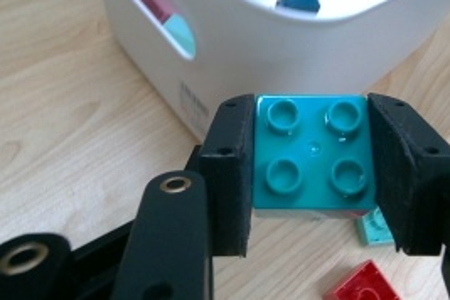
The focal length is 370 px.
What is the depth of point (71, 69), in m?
0.256
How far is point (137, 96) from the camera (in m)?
0.257
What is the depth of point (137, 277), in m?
0.050
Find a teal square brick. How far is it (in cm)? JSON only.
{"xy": [312, 179], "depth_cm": 9.6}
